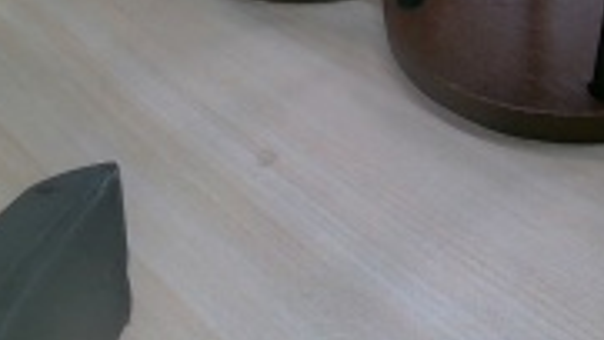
**Find the distance between point (225, 75) and the camera. In centimetres, please.**
22.3

**closer to camera: point (432, 228) or point (155, 61)?**
point (432, 228)

**Give me the range from the camera to point (342, 255). In centimetres, please.**
17.1

**How far into the scene is point (211, 75), counting from the camera in centimetres?**
22.4

**Please tell me the depth of point (218, 8) as seen from the camera. In centimetres, please.**
24.6

